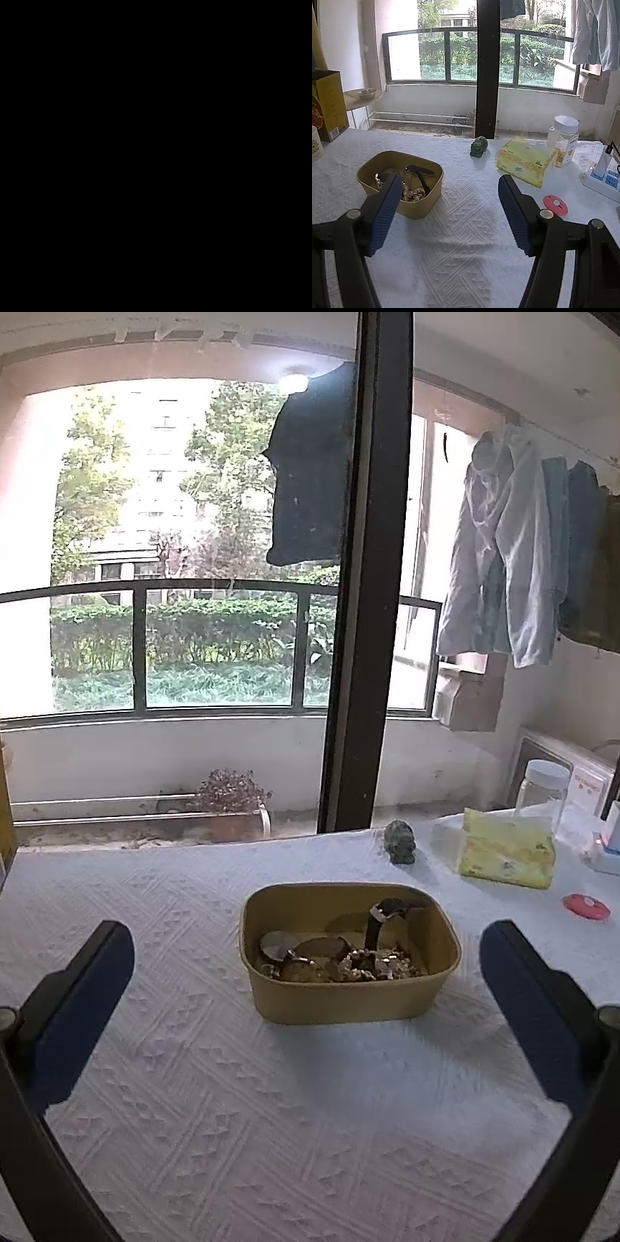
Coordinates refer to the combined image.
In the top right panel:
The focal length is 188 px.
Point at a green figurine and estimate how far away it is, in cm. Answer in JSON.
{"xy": [478, 147], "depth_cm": 45.9}
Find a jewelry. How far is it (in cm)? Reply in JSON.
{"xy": [412, 192], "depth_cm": 34.0}
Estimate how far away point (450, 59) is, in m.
1.996
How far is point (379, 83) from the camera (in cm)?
209.4
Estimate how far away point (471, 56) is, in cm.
192.5
